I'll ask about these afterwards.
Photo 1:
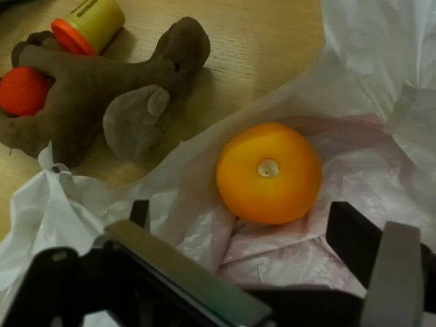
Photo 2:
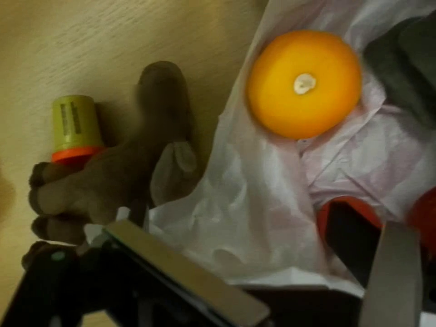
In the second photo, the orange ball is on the right.
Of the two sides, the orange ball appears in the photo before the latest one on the left.
